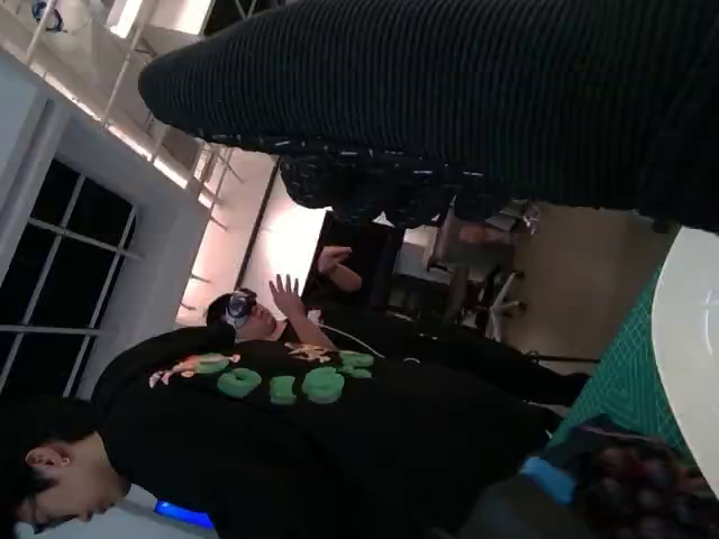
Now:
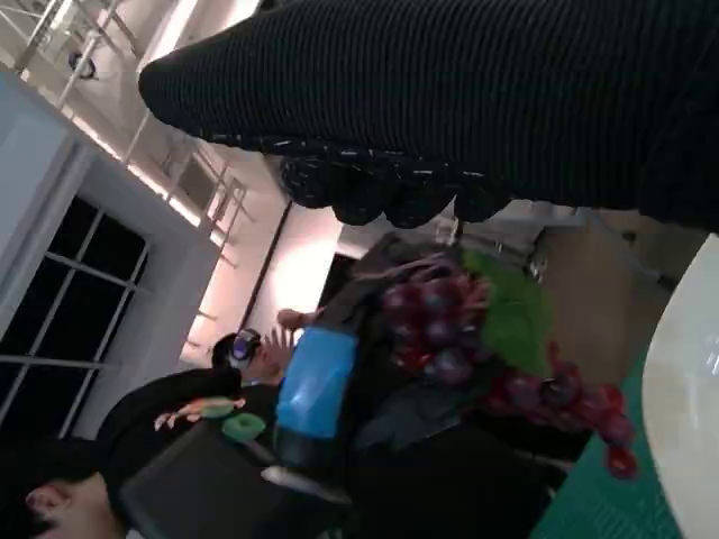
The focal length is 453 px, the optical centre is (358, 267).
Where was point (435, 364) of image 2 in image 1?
moved
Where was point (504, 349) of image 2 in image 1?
moved
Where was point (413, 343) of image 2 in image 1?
moved
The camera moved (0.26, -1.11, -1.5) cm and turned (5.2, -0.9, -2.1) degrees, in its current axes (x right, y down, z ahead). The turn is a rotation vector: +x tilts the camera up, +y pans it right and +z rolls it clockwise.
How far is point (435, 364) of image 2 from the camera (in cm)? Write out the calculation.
Same point in image 1: it moved, so can't triangulate
Depth ~ 19.0 cm
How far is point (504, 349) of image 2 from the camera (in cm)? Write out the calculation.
Same point in image 1: it moved, so can't triangulate
Depth ~ 19.1 cm
